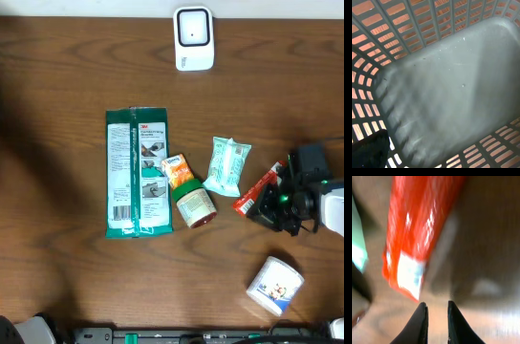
Query: Hey, is the grey basket located at x=461, y=88 within 600 millimetres of your fingertips right now? (yes/no)
Result: yes
